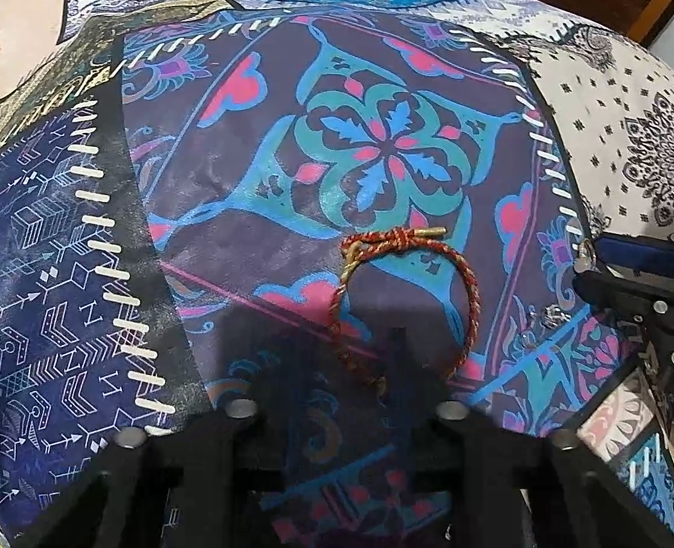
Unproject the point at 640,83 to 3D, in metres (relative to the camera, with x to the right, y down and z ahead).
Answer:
(0.219, -0.133, 0.173)

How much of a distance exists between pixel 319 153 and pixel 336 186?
0.01 metres

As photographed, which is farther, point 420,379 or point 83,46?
point 83,46

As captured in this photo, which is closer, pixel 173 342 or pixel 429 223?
pixel 173 342

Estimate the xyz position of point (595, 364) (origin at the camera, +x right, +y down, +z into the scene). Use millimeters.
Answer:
(118, 44, 138)

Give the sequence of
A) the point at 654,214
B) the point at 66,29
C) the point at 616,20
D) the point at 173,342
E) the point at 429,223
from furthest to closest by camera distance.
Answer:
the point at 616,20
the point at 66,29
the point at 654,214
the point at 429,223
the point at 173,342

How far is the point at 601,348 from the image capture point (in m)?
0.14

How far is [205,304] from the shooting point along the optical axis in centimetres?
12.0

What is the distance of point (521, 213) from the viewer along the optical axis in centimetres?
14.8

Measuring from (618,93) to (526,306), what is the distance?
182 millimetres

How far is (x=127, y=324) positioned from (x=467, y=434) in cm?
11.1

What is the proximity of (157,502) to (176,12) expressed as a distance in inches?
10.24

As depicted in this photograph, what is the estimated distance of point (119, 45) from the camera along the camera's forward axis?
0.473 ft

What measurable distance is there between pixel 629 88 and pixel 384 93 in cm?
20.1

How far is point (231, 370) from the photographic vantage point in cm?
11.6

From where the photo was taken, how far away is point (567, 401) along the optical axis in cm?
13.1

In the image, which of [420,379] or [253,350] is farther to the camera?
[253,350]

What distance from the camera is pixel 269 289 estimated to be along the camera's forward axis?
124 millimetres

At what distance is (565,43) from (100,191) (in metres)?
0.32

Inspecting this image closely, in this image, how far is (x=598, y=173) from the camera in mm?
167

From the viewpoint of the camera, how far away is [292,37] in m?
0.14

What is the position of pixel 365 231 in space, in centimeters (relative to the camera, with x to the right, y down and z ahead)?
(1.0, -1.5, 13.2)

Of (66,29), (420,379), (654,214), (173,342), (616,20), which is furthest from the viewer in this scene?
(616,20)
